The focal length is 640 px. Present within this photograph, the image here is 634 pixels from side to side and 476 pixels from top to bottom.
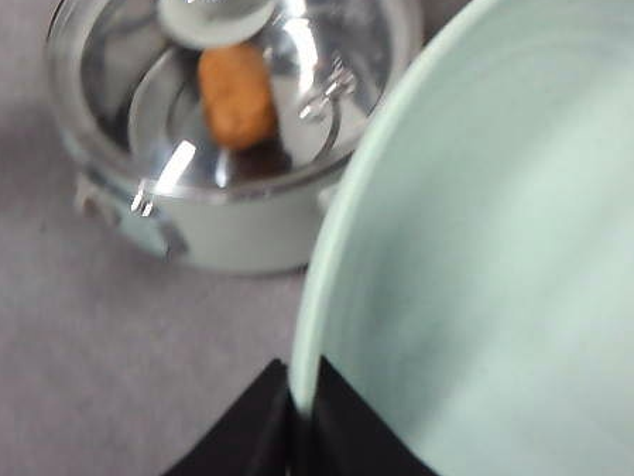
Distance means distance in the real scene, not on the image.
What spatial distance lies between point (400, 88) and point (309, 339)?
4.4 cm

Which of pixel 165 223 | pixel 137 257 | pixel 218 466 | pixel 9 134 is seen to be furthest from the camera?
pixel 9 134

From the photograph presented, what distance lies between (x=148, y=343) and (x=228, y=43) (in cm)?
22.4

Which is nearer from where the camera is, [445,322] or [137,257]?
[445,322]

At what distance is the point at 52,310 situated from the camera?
0.477m

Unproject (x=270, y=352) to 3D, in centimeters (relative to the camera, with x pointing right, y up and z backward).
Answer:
(-3.3, -8.2, -45.8)

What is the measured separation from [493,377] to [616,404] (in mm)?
45

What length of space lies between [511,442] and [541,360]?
0.076ft

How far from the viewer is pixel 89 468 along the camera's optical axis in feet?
1.413

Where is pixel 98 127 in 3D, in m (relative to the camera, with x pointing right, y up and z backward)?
(-0.137, 0.069, -0.397)

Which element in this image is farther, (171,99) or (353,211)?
(171,99)

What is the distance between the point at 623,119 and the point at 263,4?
0.839 feet

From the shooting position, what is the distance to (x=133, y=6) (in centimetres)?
44.9

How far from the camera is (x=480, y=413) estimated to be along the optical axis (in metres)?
0.167

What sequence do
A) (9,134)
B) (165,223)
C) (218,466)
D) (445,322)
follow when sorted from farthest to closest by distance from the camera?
1. (9,134)
2. (165,223)
3. (445,322)
4. (218,466)

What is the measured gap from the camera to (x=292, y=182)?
0.361 meters

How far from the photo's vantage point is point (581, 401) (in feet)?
0.598

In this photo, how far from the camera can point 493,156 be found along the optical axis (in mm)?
155

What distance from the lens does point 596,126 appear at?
0.557 feet

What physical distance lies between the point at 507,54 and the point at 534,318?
7.2 cm

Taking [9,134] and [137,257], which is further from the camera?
[9,134]

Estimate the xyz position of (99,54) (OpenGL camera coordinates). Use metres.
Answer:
(-0.150, 0.127, -0.437)

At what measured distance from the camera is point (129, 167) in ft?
1.233
